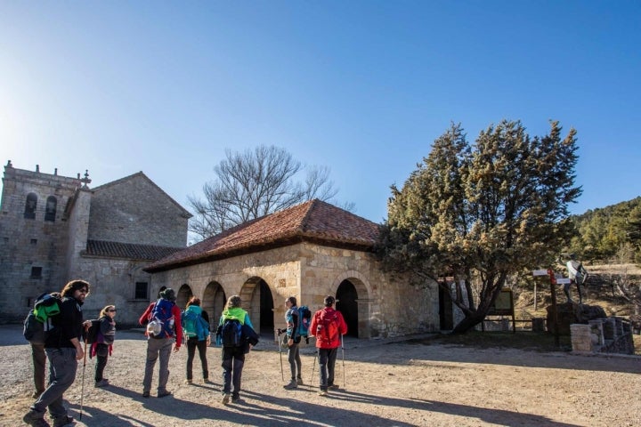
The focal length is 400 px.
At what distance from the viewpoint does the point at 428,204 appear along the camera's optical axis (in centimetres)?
1308

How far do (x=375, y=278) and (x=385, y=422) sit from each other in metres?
8.48

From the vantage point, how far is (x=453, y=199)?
12656mm

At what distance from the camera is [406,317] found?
14.0 m

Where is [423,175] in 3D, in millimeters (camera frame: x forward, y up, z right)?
(13336, 1260, 3423)

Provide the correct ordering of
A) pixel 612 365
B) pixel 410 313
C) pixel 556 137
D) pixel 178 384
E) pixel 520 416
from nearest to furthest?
pixel 520 416
pixel 178 384
pixel 612 365
pixel 556 137
pixel 410 313

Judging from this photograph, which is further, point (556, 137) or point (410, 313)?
point (410, 313)

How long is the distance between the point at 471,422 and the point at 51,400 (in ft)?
15.0

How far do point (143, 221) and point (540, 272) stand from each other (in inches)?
894

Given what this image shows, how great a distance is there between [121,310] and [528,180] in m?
20.4

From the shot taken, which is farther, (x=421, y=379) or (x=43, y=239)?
(x=43, y=239)

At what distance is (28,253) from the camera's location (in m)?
24.8

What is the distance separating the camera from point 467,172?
1255cm

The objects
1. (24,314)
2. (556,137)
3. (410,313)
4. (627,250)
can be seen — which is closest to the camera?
(556,137)

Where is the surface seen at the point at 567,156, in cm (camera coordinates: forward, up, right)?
(1177, 169, 726)

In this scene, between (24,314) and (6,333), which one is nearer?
(6,333)

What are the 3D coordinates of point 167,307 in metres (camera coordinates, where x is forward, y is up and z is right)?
(5.80, -1.36, -2.21)

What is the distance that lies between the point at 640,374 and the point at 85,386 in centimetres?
942

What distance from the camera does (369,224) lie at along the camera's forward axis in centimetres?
1509

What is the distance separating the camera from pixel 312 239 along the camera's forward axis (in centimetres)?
1126

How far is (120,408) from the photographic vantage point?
5.15m

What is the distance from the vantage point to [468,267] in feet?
39.3

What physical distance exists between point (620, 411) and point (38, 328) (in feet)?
24.7
